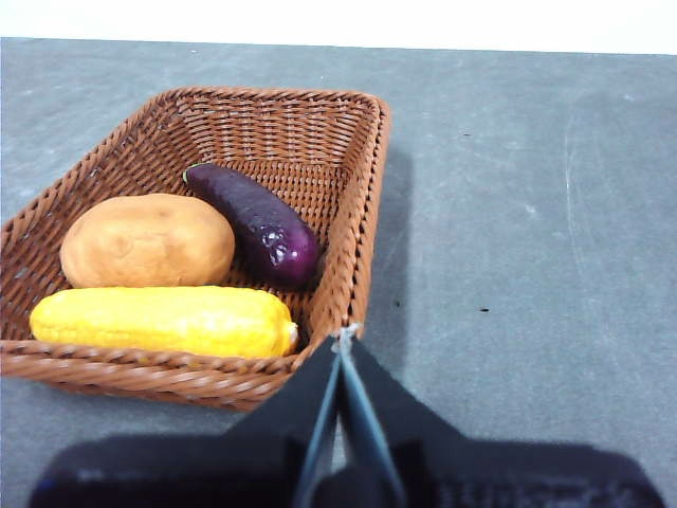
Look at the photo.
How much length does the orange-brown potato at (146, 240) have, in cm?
8.7 cm
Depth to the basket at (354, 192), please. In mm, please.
300 mm
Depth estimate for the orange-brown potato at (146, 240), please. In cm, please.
23.6 cm
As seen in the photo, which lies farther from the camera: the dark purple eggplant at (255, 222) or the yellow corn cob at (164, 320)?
the dark purple eggplant
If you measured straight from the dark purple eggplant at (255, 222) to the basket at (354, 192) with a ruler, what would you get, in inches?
2.6 in
